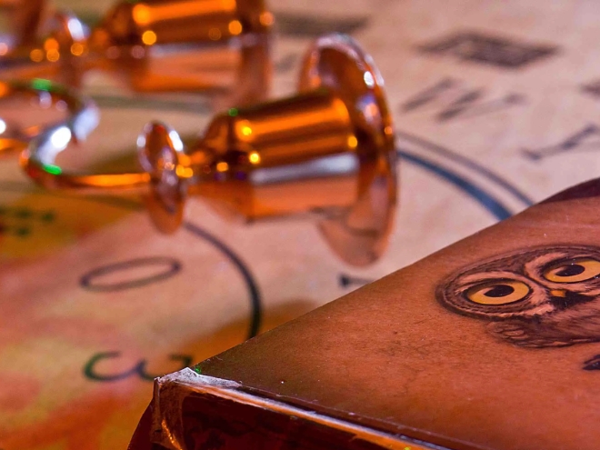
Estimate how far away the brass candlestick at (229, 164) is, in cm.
77.2
